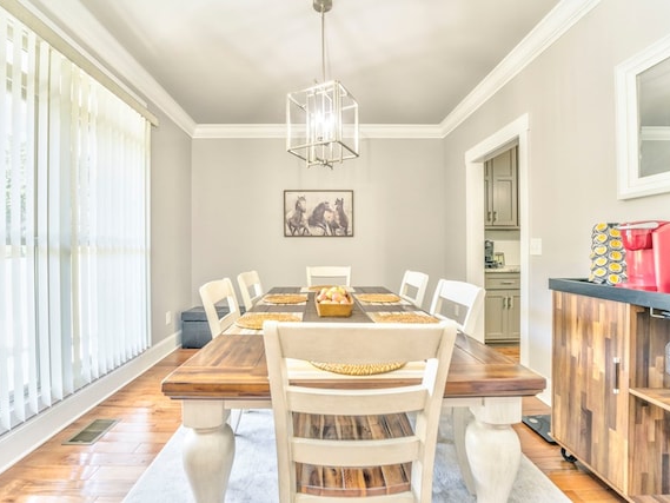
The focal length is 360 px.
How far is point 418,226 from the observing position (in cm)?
436

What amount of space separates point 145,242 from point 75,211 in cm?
89

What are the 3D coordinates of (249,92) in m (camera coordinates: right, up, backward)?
(-0.79, 1.46, -3.25)

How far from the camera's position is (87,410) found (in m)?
2.24

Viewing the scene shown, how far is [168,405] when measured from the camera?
2.36m

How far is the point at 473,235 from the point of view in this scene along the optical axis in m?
3.70

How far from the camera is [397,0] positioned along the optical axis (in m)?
2.06

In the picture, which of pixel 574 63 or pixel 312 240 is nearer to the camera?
pixel 574 63

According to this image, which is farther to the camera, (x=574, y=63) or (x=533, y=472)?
(x=574, y=63)

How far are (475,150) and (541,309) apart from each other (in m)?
1.70

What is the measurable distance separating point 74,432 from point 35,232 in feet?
3.77

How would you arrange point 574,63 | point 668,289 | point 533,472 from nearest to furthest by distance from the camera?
1. point 668,289
2. point 533,472
3. point 574,63

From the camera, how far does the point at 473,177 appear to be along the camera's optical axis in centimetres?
368

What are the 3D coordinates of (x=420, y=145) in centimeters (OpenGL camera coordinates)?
(104, 129, -434)

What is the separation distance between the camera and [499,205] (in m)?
3.99

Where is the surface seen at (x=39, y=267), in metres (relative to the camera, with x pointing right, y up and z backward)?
(-1.58, -0.09, -1.86)

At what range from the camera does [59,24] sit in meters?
2.00

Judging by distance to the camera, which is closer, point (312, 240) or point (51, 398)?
point (51, 398)

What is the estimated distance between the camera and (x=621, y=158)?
1785 millimetres

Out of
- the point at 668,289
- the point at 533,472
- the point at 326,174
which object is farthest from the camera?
the point at 326,174

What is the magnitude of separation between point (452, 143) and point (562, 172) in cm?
195

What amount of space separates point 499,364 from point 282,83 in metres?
2.85

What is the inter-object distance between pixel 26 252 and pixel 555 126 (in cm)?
314
